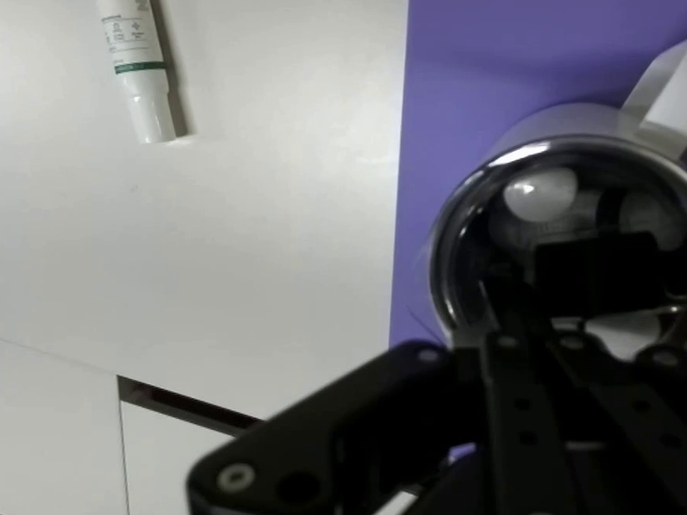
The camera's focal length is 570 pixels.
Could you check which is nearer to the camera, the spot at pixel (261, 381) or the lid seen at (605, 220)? I'd say the lid seen at (605, 220).
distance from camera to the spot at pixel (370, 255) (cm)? Maybe 29.5cm.
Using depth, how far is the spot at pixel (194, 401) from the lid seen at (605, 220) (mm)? They're about 300mm apart.
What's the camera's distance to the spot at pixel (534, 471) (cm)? It's about 7.8cm away.
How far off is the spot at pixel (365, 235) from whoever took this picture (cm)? Roughly 29.2cm.
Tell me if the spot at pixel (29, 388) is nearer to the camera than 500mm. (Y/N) Y.
